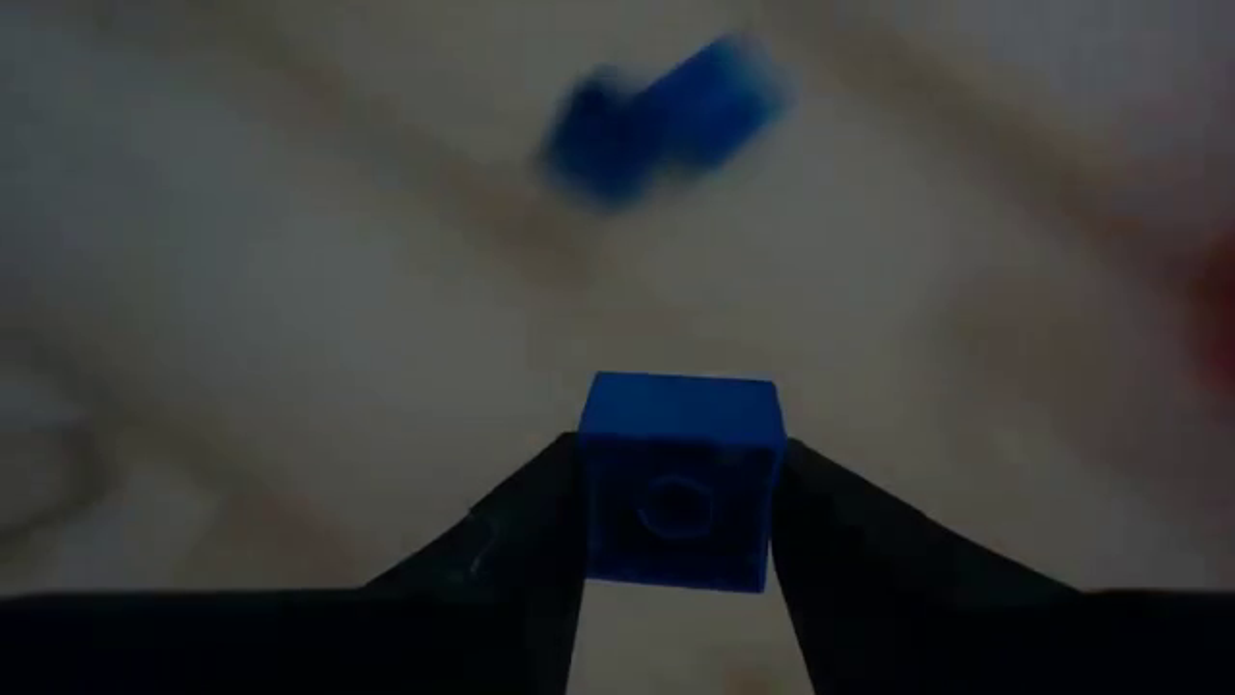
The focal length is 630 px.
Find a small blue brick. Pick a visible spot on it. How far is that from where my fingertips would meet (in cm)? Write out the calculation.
Where the fingertips would meet: at (683, 456), depth: about 10.9 cm
Small blue brick: at (684, 437), depth: about 9.1 cm
Forward = object depth - fingertip depth = 9.1 - 10.9 = -1.8 cm
Right of the fingertips: about -0.2 cm
Down from the fingertips: about -0.6 cm
Distance = sqrt(forward^2 + right^2 + down^2) = sqrt((-1.8)^2 + (-0.2)^2 + (-0.6)^2) = 1.9 cm
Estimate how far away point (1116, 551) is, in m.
0.227
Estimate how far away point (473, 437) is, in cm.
21.2
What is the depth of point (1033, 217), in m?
0.227
